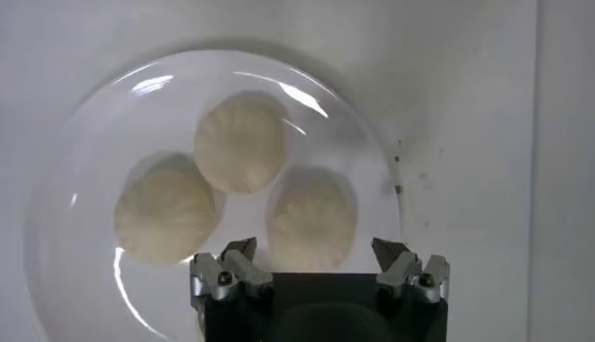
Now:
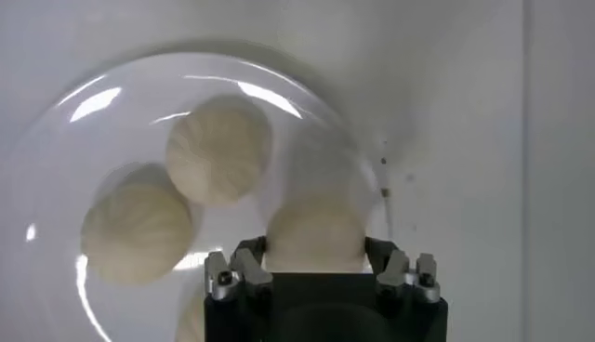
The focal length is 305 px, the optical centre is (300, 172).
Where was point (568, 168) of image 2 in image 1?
out of view
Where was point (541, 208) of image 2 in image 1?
out of view
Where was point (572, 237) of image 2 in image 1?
out of view
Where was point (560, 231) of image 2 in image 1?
out of view
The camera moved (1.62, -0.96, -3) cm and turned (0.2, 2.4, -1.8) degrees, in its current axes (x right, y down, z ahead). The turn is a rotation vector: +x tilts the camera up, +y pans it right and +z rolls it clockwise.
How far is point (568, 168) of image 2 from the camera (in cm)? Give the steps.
Same point in image 1: out of view, so can't triangulate
Depth ≈ 35.1 cm
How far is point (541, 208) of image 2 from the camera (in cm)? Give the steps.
Same point in image 1: out of view, so can't triangulate
Depth ≈ 34.7 cm
